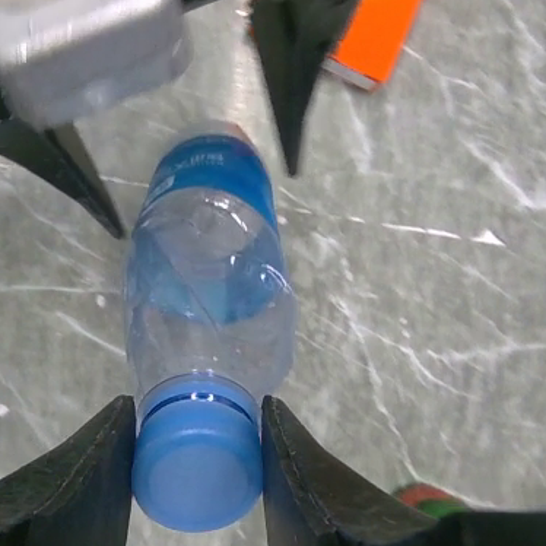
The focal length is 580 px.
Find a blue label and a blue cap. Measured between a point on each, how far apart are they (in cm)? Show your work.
Blue label: pixel (215, 161), depth ≈ 24.4 cm
Blue cap: pixel (199, 456), depth ≈ 13.1 cm
Difference across the image ≈ 10.2 cm
Depth difference = 24.4 - 13.1 = 11.3 cm
Total distance = √(difference across the image² + depth difference²) = √(10.2² + 11.3²) = 15.2 cm
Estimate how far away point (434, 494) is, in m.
0.43
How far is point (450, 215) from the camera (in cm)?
43.0
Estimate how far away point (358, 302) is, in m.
0.43
